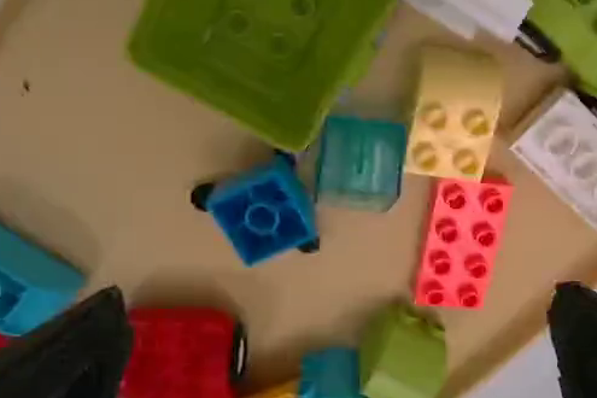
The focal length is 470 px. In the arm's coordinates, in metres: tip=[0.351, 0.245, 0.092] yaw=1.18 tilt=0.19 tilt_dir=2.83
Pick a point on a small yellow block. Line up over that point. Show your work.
Small yellow block: pixel (456, 111)
Where the gripper would land: (344, 159)
Gap right in the picture ~ 0.042 m
Gap up in the picture ~ 0.021 m
Picture right, in the arm's axes = (cos(yaw), sin(yaw)) = (cos(1.18), sin(1.18)) = (0.381, 0.925)
Picture up, in the arm's axes = (-sin(yaw), cos(yaw)) = (-0.925, 0.381)
Move = gap right * picture right + gap up * picture up = 0.042 * (0.381, 0.925) + 0.021 * (-0.925, 0.381) = (-0.003, 0.047) m
Target = tip + move = (0.351, 0.245) + (-0.003, 0.047) = (0.348, 0.292) m
Length of the move = sqrt((-0.003)**2 + 0.047**2) = 0.047 m
Already lined up (within 0.02 m)? 0.047 >= 0.02, so no
